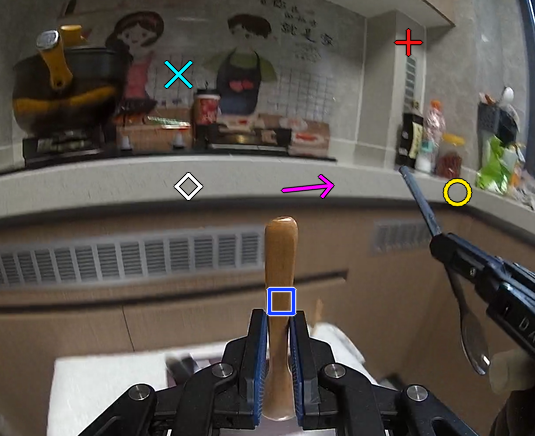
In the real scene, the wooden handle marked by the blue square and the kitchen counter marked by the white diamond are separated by 26.8 centimetres, point to point.
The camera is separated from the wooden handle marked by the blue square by 11.1 centimetres.
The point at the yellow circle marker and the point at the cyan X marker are 91.5 centimetres apart.
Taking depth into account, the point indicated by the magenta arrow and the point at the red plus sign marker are 93.1 centimetres apart.
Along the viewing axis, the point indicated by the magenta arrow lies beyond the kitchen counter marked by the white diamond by 8.5 centimetres.
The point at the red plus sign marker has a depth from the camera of 83.4 centimetres.
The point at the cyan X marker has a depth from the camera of 78.0 centimetres.
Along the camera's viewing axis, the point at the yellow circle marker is 58.5 centimetres out.
